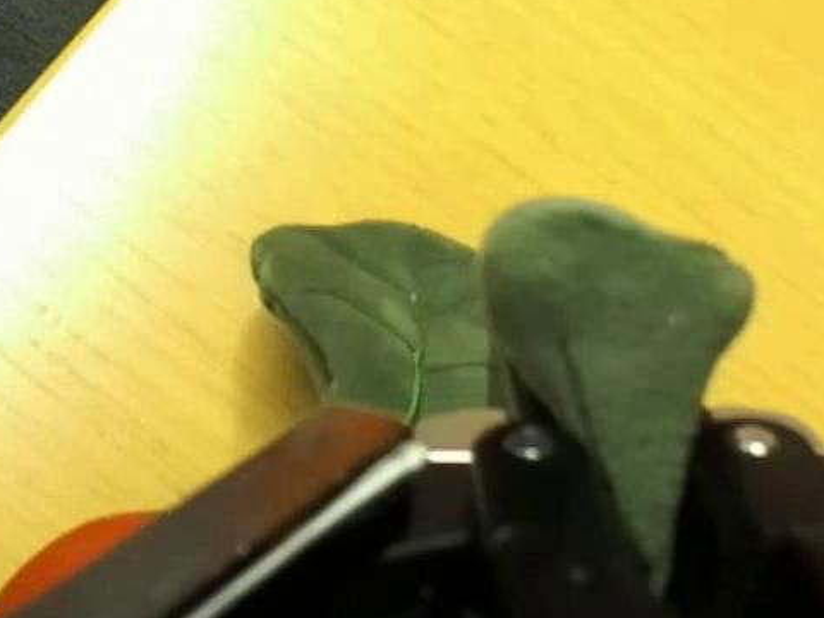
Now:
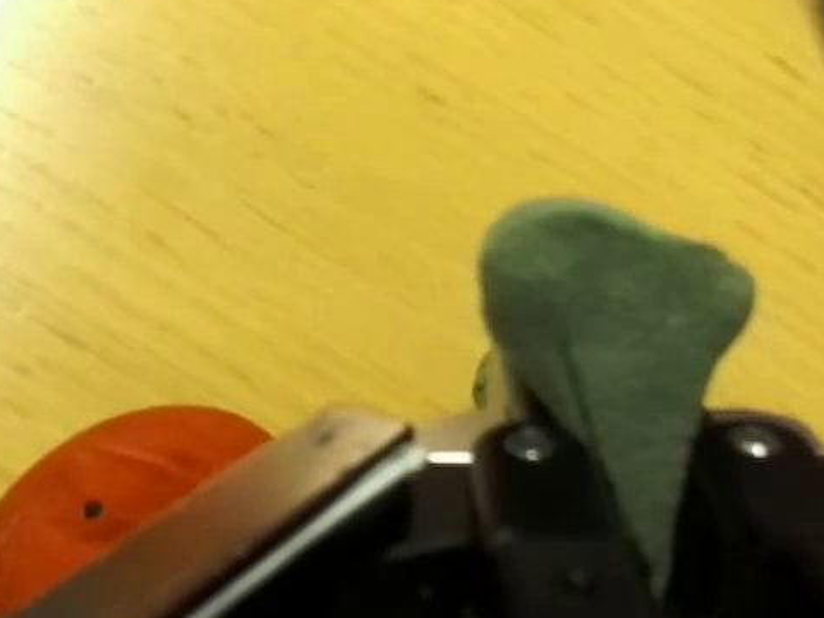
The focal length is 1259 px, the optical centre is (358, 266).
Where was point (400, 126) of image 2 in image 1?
hidden
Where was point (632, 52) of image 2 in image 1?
[796, 249]
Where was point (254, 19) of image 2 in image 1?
[412, 189]
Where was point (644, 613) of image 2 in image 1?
on the gripper
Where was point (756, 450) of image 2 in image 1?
on the gripper
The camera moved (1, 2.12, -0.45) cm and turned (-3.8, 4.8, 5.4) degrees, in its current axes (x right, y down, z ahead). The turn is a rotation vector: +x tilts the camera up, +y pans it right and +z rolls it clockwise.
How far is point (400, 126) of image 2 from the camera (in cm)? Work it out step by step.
Match in image 1: hidden, so can't triangulate
Depth ~ 30.4 cm
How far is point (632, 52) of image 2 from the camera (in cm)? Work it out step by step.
Match in image 1: (796, 249)
Lens distortion: small
Corrected for the turn = (796, 249) rotated by (3.8, -4.8, -5.4) degrees = (675, 131)
Shift in y = 131 - 52 = 79 px
Pixels from centre = 131 - 266 = -135 px
Depth = (focal length * move down - pixels from centre * move ahead) / shift = (1259 * 2.12 - (-135) * (-0.45)) / 79 = (2669.08 - 60.75) / 79 = 2608.33 / 79 = 33.0 cm
